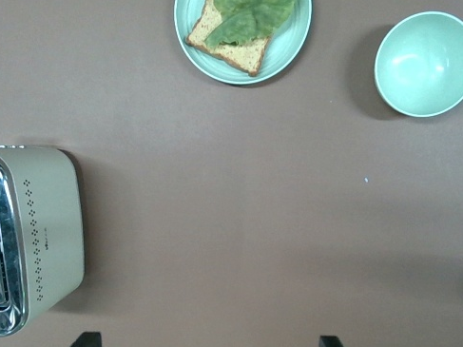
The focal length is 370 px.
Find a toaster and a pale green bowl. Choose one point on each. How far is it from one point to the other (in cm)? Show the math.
Toaster: pixel (9, 197), depth ≈ 45.0 cm
Pale green bowl: pixel (428, 57), depth ≈ 52.5 cm
Gap in the image plane ≈ 59.2 cm
Depth gap = 52.5 - 45.0 = 7.5 cm
Distance = √(gap in the image plane² + depth gap²) = √(59.2² + 7.5²) = 59.7 cm
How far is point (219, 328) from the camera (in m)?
0.649
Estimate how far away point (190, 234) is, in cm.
62.3
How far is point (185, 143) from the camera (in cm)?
59.5
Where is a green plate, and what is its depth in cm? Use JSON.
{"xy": [284, 46], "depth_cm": 54.6}
